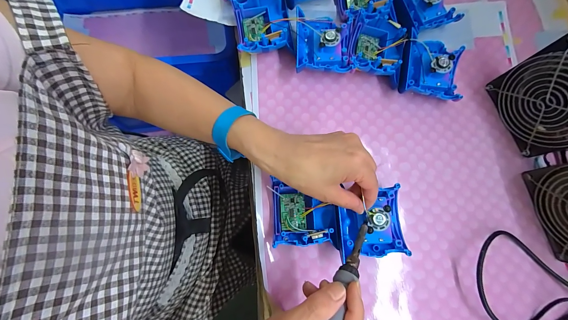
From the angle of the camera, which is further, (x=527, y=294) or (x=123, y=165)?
(x=527, y=294)

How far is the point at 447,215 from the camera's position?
33.0cm

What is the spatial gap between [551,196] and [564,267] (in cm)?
9.6

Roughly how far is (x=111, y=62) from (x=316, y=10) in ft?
0.98

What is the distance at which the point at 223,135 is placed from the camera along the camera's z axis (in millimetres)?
254

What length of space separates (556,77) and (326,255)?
34.2 cm

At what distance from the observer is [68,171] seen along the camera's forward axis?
174mm

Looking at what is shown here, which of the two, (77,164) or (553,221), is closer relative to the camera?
(77,164)

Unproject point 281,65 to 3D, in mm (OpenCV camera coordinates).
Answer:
(-4, -139, 366)

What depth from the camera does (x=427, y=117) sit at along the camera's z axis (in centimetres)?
36.0

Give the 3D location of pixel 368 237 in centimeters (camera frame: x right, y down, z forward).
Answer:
(10.0, 9.1, 29.5)

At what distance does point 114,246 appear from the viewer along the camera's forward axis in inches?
7.96

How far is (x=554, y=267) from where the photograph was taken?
320 mm

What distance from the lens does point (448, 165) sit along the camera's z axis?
348 mm

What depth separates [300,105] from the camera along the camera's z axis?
35.3 centimetres

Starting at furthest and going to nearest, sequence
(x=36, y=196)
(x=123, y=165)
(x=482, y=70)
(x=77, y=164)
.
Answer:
(x=482, y=70) → (x=123, y=165) → (x=77, y=164) → (x=36, y=196)

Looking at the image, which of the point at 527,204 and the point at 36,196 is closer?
the point at 36,196

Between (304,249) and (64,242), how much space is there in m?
0.23

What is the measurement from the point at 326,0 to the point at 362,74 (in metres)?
0.14

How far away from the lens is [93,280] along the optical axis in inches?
7.29

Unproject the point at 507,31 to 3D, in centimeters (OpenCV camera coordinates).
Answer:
(35.6, -20.4, 39.8)

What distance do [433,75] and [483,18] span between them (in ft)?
0.54

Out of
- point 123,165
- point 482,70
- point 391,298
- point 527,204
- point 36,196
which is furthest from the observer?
point 482,70
